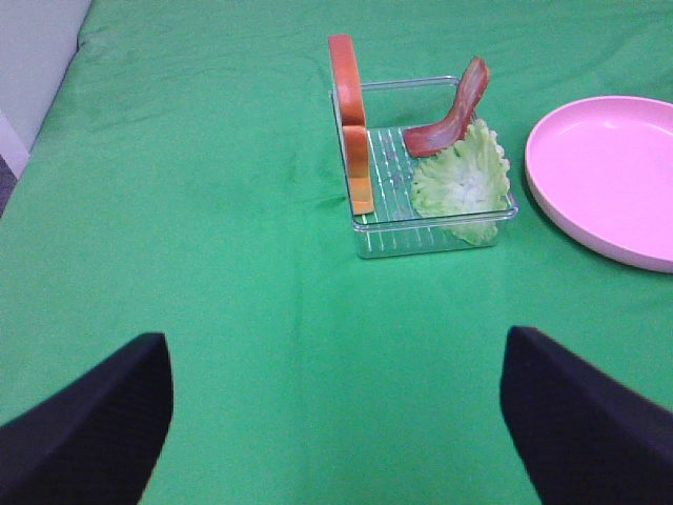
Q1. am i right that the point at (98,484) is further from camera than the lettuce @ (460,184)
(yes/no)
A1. no

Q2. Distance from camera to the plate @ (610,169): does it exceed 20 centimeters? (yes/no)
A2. yes

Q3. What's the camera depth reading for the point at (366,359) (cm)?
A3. 38.2

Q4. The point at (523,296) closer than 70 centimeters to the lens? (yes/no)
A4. yes

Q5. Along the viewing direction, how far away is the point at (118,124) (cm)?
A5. 56.7

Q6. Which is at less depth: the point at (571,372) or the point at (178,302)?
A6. point at (571,372)

